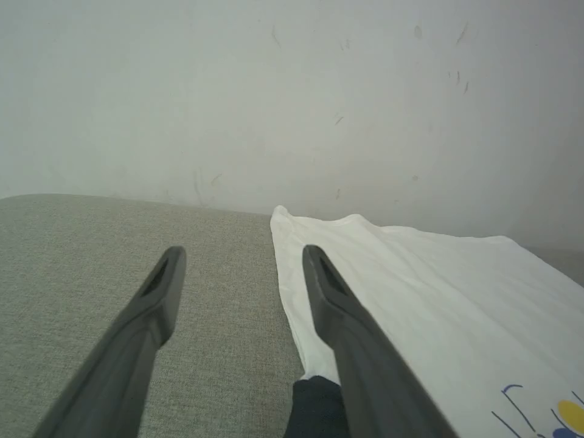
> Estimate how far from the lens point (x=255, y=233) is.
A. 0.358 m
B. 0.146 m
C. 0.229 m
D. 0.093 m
A
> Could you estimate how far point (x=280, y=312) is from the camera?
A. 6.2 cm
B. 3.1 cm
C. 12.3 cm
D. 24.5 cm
D
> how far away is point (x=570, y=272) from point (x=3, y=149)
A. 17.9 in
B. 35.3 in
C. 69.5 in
B
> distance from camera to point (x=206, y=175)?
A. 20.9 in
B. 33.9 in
A
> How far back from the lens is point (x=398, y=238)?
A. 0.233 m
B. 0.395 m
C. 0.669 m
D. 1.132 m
B
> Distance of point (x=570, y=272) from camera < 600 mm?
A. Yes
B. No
A
